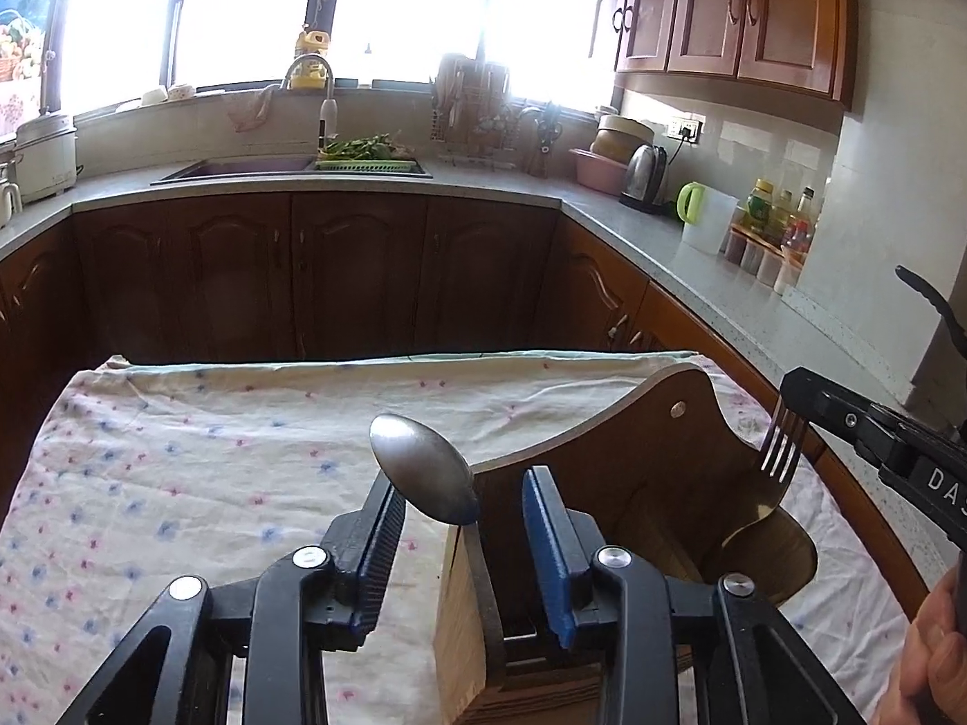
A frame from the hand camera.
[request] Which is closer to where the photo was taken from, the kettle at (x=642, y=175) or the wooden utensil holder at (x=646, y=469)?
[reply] The wooden utensil holder
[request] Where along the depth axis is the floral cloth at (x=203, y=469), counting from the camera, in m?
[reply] 0.275m
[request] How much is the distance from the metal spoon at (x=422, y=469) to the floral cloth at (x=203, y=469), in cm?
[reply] 26.3cm
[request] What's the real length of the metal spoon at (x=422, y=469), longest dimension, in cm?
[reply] 3.5cm
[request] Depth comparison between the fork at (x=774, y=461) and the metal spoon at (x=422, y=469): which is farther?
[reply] The fork
